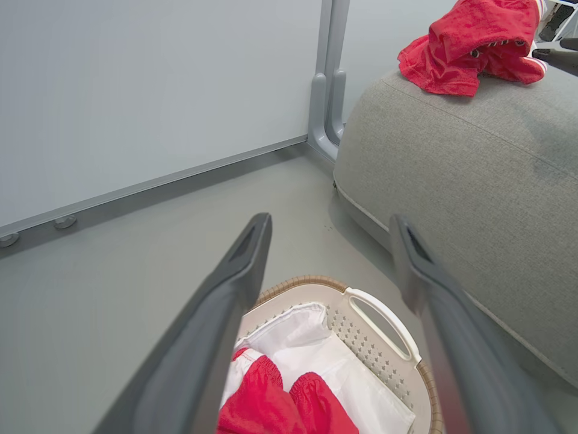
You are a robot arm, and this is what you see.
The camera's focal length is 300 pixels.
### Does the spot at (192, 393) or the basket near (385, 313) sit farther from the camera?
The basket near (385, 313)

### Does the spot at (73, 121) or the grey sofa near (539, 199) sit farther from the camera?
The spot at (73, 121)

### Does the spot at (377, 383) or the spot at (144, 328) sit farther from the camera?
The spot at (144, 328)

### Does the spot at (365, 61) or the spot at (356, 384) sit farther from the camera?
The spot at (365, 61)

